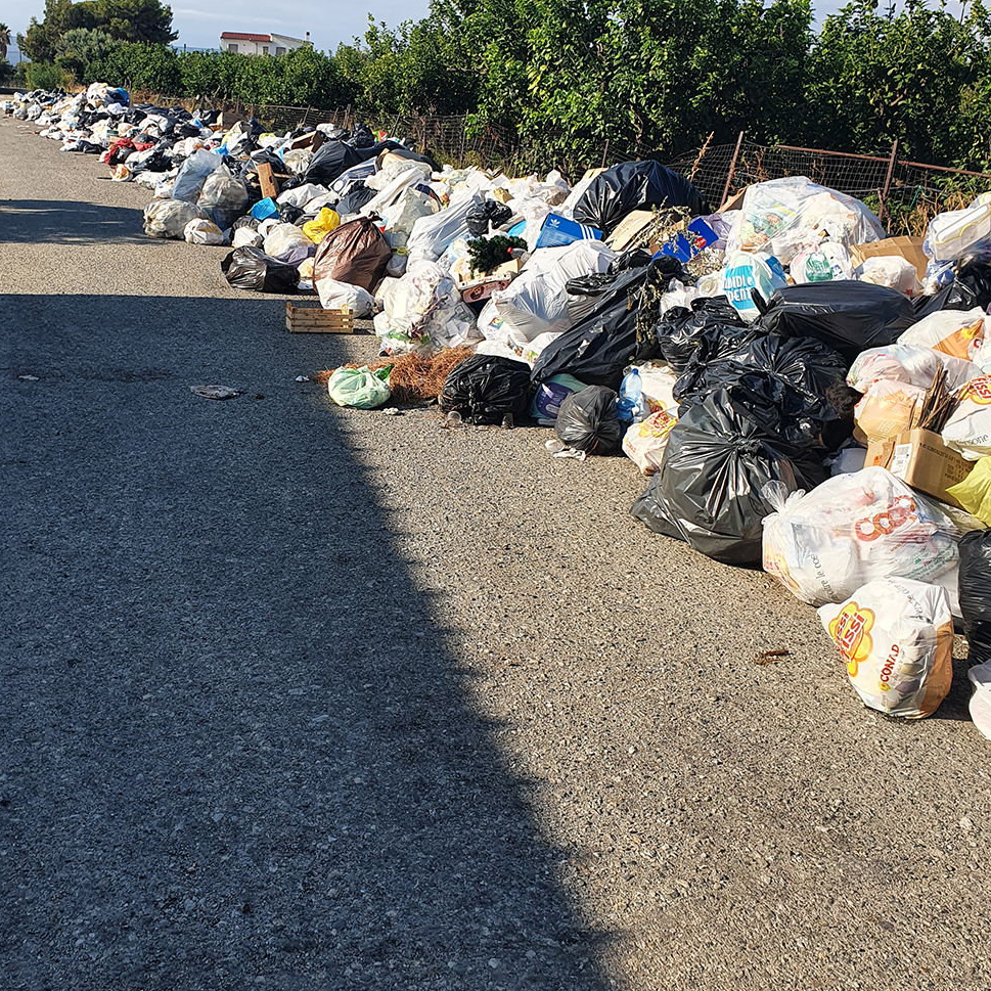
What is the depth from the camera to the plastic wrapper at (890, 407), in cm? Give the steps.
Opposite edges: (854, 409), (920, 409)
True size across the view ≈ 30.0 cm
Size in the image = 920 − 854 = 66 px
Focal length ≈ 1010 px
Depth = focal length × true size ÷ size in the image = 1010 × 30.0 ÷ 66 = 459.1 cm
